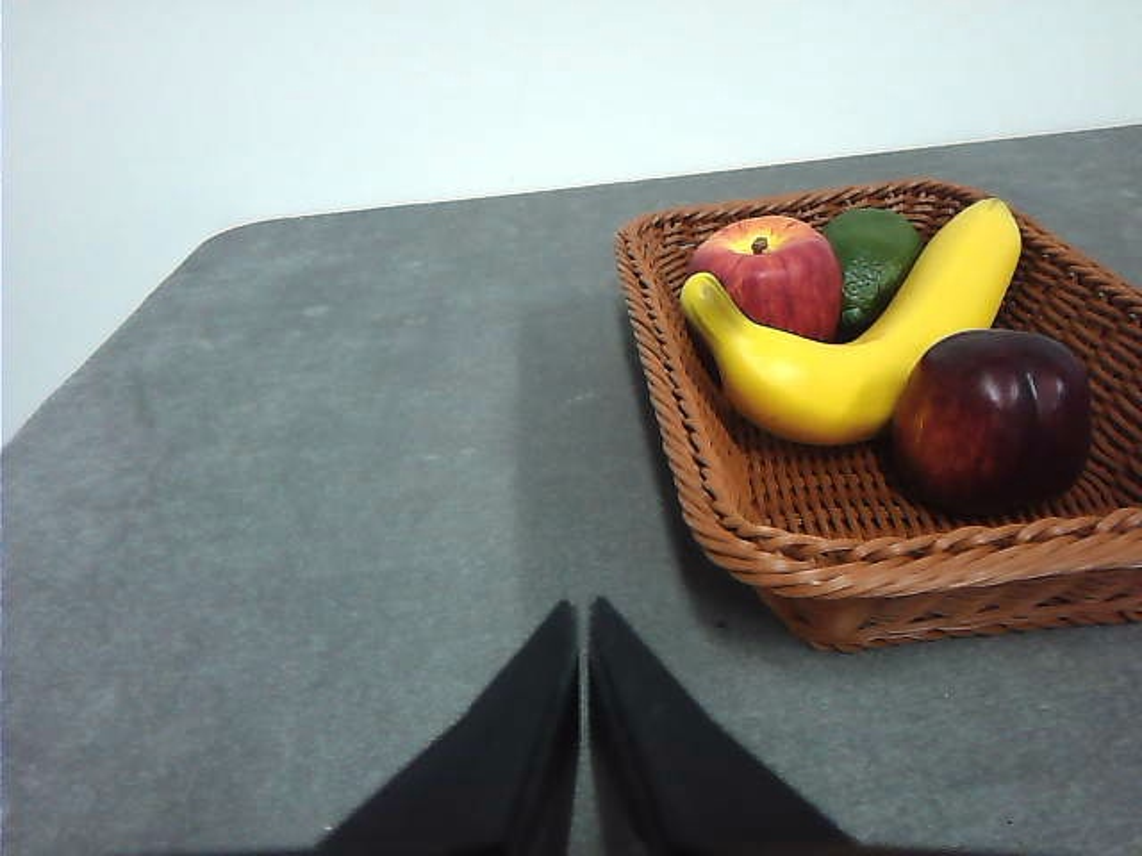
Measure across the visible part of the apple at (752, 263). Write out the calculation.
Actual span ≈ 6.4 cm
Edge pixels: (697, 248), (841, 289)
Span in pixels = √((841 − 697)² + (289 − 248)²) = 150 px
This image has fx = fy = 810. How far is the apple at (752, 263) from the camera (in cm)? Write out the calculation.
Distance = focal length × actual span / span in pixels = 810 × 6.4 / 150 = 34.6 cm
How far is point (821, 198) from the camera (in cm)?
43.4
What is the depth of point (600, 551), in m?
0.307
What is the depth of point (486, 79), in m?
0.651
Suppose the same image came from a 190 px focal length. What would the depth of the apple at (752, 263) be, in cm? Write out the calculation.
Distance = focal length × actual span / span in pixels = 190 × 6.4 / 150 = 8.1 cm
